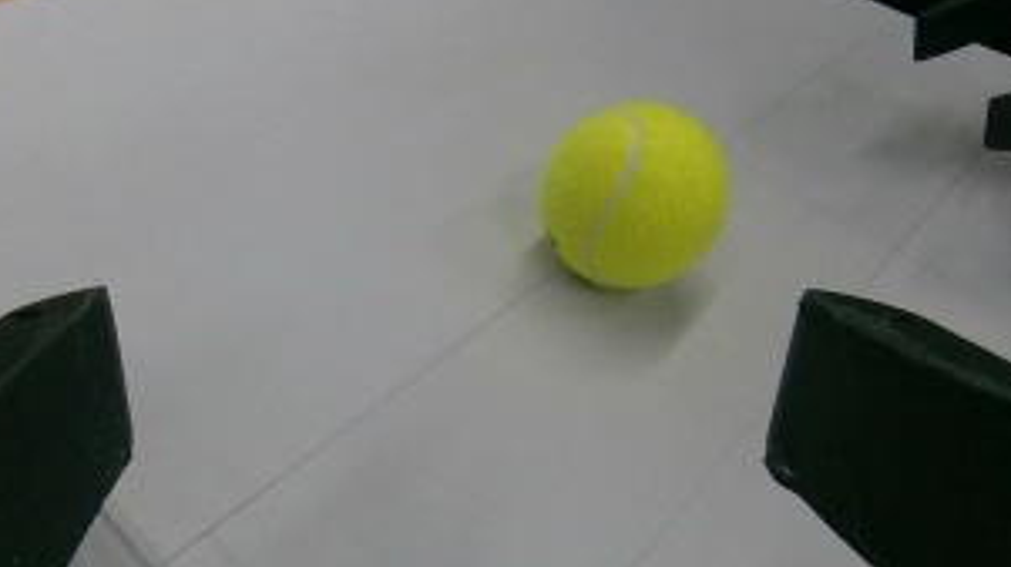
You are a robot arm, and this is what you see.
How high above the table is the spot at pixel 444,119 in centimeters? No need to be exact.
Its height is 0 cm.
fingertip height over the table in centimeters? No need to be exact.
The tips are 11 cm up.
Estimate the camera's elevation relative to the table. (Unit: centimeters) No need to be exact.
The camera is at 19 cm.
